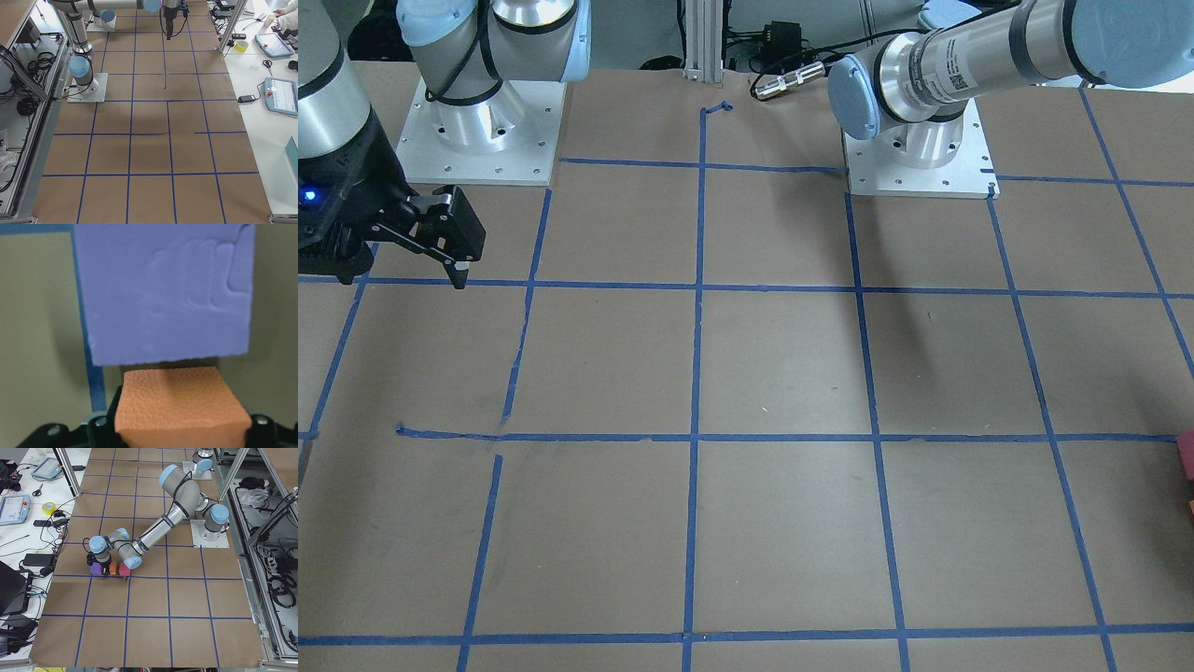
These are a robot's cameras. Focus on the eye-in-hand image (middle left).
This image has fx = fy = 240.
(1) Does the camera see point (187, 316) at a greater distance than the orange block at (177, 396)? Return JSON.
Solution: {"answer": false}
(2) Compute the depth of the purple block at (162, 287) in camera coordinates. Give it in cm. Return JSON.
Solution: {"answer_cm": 8.4}
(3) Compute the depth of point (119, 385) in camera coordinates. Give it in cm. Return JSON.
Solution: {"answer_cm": 15.4}
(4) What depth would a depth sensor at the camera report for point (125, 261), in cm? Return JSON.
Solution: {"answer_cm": 8.2}
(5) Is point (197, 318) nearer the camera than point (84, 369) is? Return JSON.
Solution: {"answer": true}
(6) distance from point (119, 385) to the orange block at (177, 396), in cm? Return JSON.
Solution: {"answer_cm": 4.4}
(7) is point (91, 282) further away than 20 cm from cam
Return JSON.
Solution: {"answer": false}
